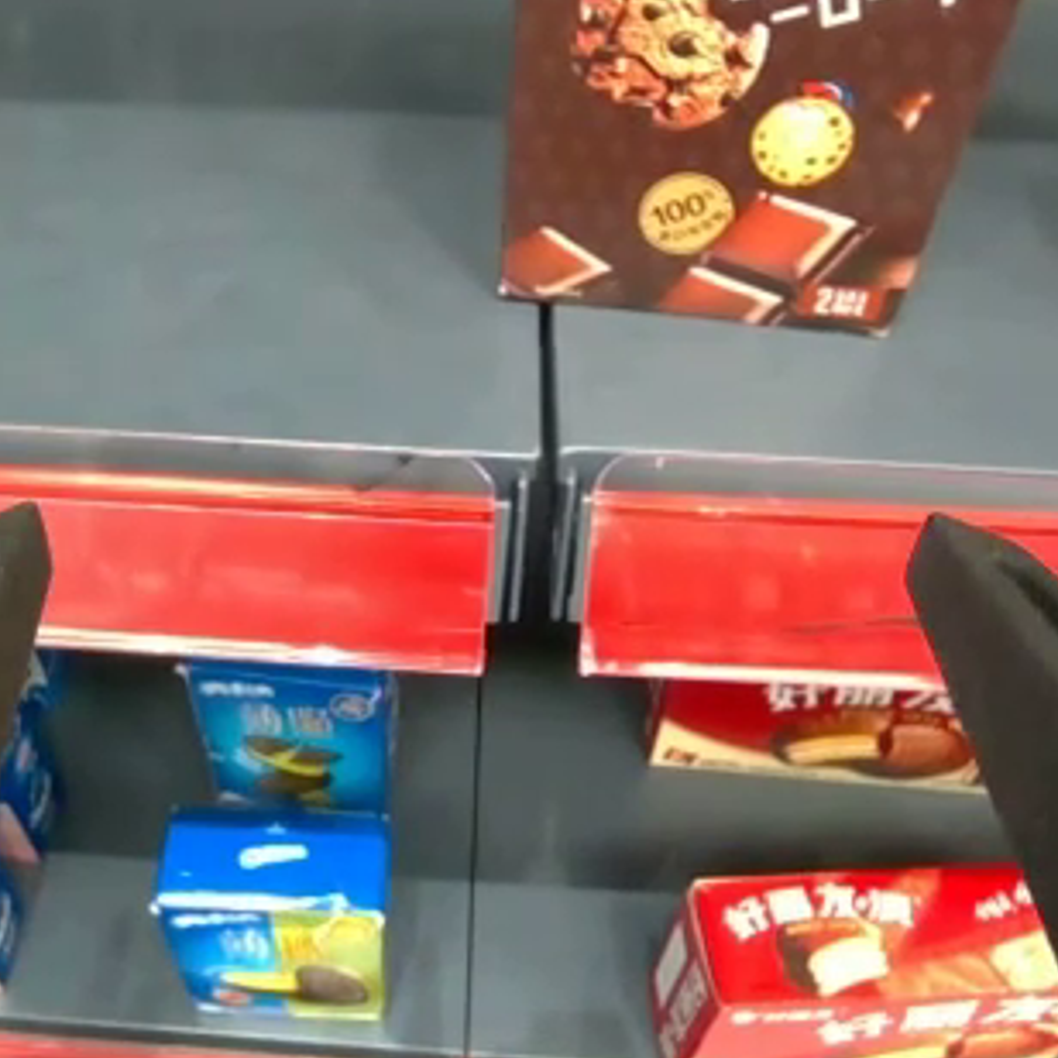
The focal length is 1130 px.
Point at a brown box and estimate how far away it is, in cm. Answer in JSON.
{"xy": [743, 94], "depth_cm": 21.5}
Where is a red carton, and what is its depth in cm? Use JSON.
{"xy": [843, 977], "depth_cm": 45.9}
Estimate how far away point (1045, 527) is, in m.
0.22
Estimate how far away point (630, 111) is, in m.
0.22
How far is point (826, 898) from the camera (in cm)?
47.5
